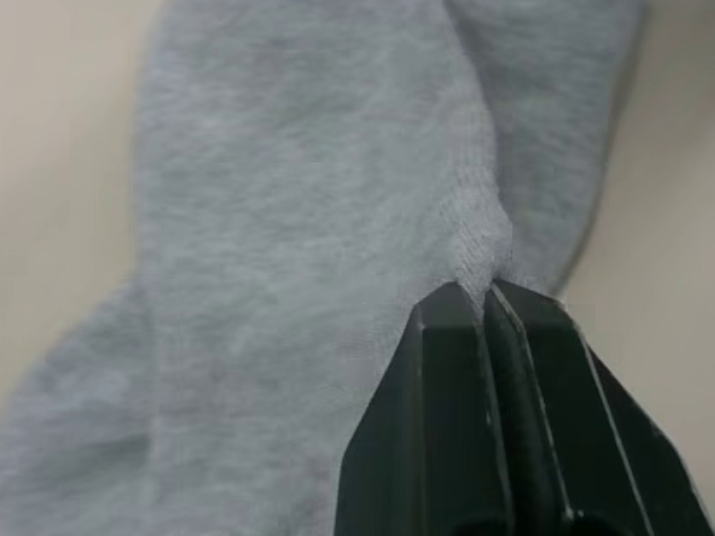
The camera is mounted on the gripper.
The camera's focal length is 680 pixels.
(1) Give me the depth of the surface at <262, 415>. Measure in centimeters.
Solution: Estimated at 11.6 cm.
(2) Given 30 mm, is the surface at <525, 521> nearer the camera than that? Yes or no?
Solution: No.
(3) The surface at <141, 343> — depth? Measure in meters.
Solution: 0.133 m.
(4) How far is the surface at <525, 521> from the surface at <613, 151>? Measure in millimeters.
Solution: approx 95 mm
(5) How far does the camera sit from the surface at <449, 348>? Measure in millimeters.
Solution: 71 mm, roughly.
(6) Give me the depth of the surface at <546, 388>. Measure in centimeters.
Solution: 6.6 cm.
